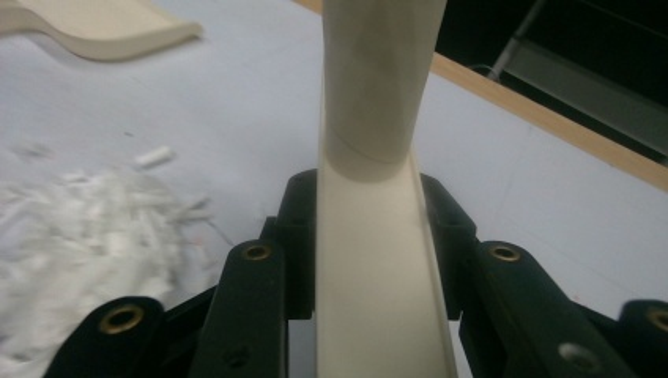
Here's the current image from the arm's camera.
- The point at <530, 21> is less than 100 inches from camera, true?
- yes
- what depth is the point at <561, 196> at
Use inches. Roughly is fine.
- It's about 11 inches away.
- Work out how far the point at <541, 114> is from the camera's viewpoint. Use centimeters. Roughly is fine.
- Estimated at 40 centimeters.
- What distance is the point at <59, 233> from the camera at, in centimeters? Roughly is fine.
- Somewhere near 17 centimeters.
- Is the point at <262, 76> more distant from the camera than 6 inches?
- yes
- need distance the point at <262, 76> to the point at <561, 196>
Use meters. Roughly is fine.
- Around 0.27 meters, point to point.
